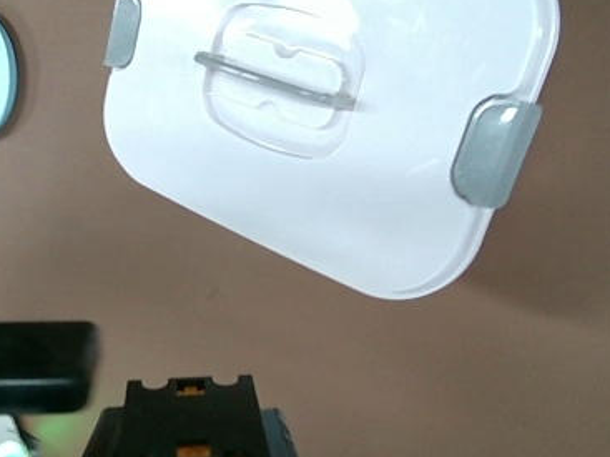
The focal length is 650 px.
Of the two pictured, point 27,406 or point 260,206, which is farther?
point 260,206

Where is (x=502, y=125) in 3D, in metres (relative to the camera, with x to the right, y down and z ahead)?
(0.114, -0.060, 0.386)

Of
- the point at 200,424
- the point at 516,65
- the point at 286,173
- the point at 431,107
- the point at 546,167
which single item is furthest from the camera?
the point at 546,167

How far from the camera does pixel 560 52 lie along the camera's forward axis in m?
0.507

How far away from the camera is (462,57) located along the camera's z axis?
391 millimetres

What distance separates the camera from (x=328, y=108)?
17.27 inches

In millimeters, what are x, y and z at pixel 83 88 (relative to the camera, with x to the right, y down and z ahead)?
(-271, -171, 760)

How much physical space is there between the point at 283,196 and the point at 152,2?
0.630ft

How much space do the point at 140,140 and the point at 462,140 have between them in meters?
0.263

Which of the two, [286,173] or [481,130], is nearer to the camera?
[481,130]

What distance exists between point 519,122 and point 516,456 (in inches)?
12.64

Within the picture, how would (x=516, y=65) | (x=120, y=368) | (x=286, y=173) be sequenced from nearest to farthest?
(x=516, y=65) → (x=286, y=173) → (x=120, y=368)

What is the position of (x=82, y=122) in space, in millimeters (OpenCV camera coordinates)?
(-275, -132, 768)

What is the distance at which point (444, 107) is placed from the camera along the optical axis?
401 millimetres

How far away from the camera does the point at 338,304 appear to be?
632 millimetres

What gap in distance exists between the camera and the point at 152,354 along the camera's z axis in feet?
2.506

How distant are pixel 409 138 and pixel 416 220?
52 mm

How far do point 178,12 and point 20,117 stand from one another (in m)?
0.440

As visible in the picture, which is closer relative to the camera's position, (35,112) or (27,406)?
(27,406)

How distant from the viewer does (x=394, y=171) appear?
422mm

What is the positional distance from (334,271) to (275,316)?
23.1cm

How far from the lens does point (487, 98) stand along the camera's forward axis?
389 millimetres

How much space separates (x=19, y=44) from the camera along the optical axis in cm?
80.5
